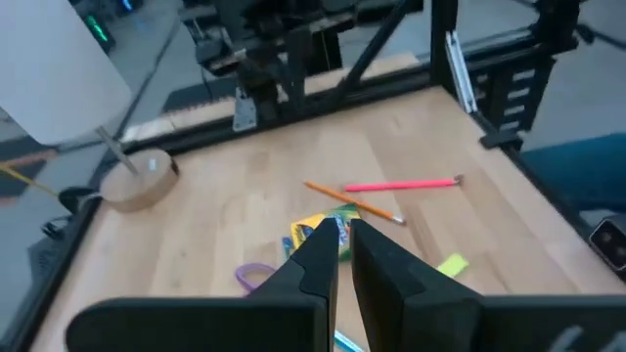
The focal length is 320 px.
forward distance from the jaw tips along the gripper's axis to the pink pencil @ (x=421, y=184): 14 in
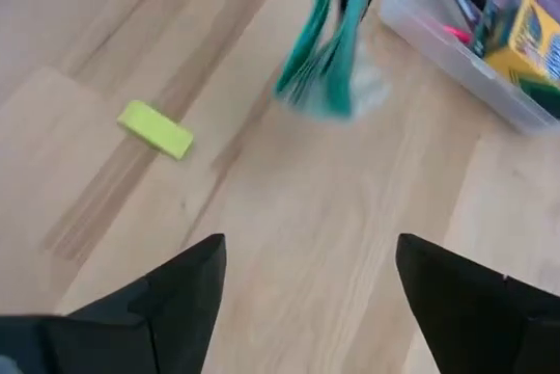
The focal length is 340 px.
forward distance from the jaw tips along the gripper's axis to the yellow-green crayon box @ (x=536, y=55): 9 in
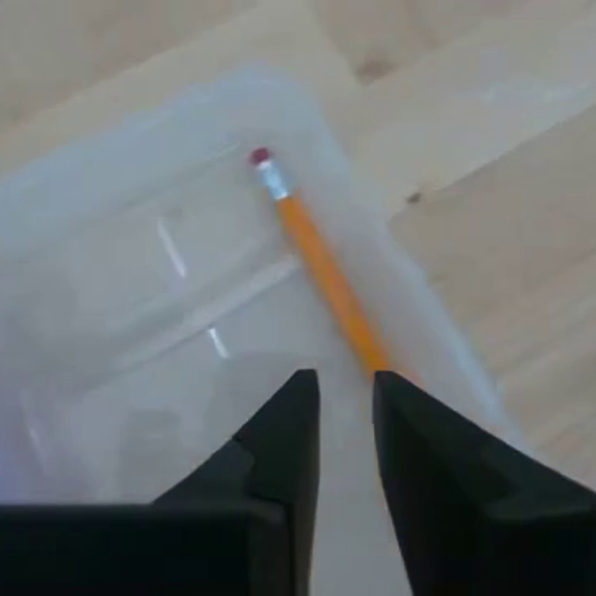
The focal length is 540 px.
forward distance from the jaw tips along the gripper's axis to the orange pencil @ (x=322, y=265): 3 in
